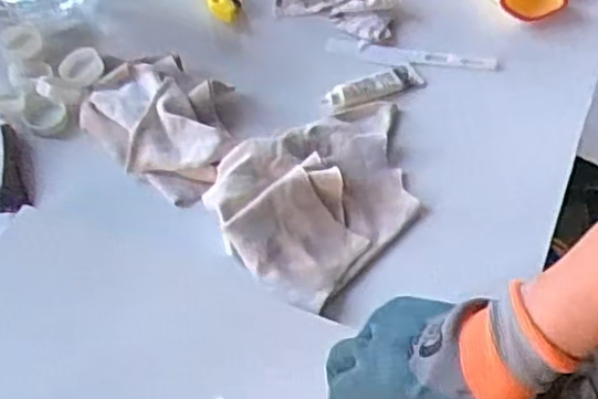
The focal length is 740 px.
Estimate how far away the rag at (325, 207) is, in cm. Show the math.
Edges: (236, 259), (394, 105)
True size ≈ 18.2 cm
Size in the image = √((394 − 236)² + (259 − 105)²) = 221 px
Distance from the camera = focal length × true size / size in the image = 740 × 18.2 / 221 = 60.9 cm
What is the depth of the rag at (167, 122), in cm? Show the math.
Edges: (89, 92), (215, 179)
True size ≈ 13.4 cm
Size in the image = √((215 − 89)² + (179 − 92)²) = 153 px
Distance from the camera = focal length × true size / size in the image = 740 × 13.4 / 153 = 64.8 cm
